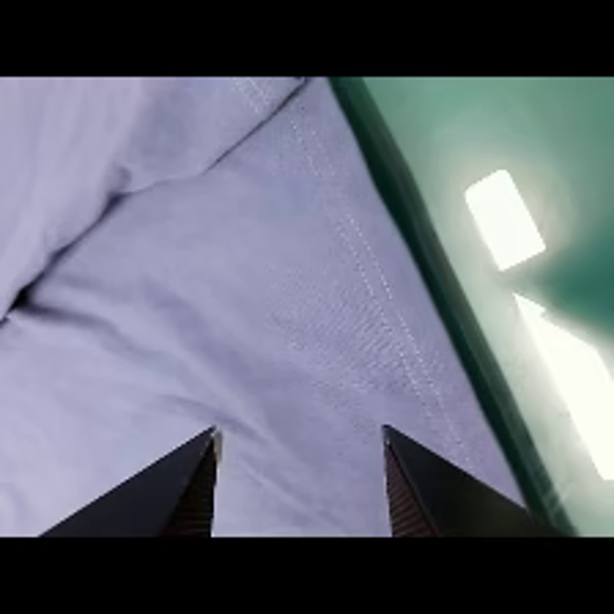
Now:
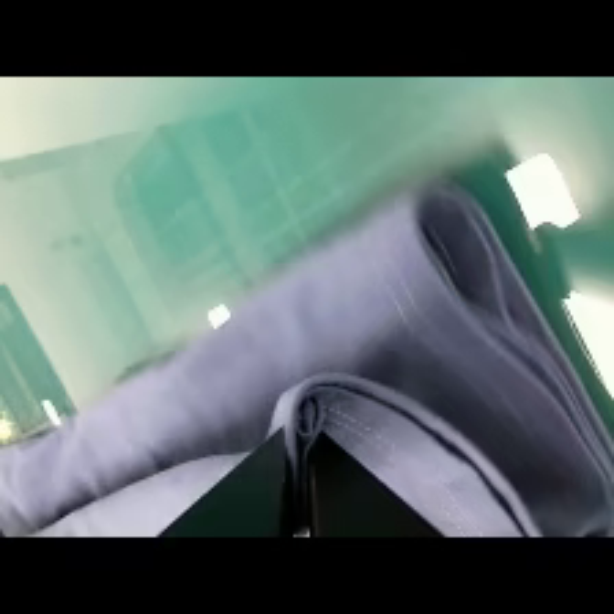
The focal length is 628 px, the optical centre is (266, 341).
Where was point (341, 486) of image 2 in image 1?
on the gripper
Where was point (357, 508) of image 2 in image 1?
on the gripper
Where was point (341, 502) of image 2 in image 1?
on the gripper
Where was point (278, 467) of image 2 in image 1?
on the gripper
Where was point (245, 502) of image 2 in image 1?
on the gripper
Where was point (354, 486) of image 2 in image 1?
on the gripper
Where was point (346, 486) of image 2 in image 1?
on the gripper
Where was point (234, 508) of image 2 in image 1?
on the gripper
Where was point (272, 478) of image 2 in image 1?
on the gripper
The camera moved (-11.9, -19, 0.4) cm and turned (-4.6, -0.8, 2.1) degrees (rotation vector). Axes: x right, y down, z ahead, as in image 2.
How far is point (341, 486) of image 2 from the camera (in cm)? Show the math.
Match in image 1: it moves with the camera, so can't triangulate
Depth by eye ≈ 14.9 cm
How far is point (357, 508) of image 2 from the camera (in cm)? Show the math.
Match in image 1: it moves with the camera, so can't triangulate
Depth by eye ≈ 13.6 cm
